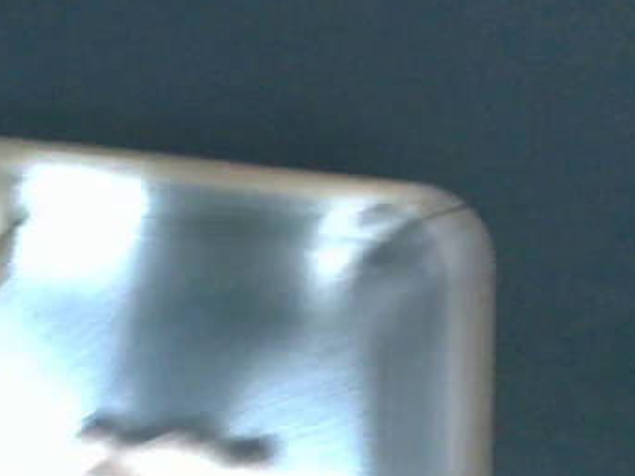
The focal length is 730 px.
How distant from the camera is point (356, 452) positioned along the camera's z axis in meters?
0.21

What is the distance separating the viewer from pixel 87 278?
0.22 m

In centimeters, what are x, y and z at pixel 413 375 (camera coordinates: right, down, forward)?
(2.9, 4.2, 22.4)

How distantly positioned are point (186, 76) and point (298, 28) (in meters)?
0.04

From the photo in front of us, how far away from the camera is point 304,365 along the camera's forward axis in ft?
0.72

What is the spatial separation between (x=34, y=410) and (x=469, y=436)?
0.429 feet

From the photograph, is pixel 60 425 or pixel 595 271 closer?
pixel 60 425

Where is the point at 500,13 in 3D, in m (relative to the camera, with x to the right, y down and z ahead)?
(0.063, -0.078, 0.270)

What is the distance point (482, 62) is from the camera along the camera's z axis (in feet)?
0.86

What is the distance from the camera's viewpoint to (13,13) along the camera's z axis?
0.798 feet

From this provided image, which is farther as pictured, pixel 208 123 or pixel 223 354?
pixel 208 123

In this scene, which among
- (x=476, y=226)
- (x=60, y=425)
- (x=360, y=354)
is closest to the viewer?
(x=60, y=425)

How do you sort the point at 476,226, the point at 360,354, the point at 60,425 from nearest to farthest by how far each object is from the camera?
1. the point at 60,425
2. the point at 360,354
3. the point at 476,226

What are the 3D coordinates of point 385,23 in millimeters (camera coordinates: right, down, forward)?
(23, -74, 262)

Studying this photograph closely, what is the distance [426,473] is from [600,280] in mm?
86

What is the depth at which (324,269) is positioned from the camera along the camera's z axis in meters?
0.23

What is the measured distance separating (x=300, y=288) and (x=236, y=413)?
4.3cm

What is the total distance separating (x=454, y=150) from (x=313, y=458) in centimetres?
11.1

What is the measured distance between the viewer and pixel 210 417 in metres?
0.21

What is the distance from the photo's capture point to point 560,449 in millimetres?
227

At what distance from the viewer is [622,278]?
246 mm

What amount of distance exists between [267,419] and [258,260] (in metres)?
0.05
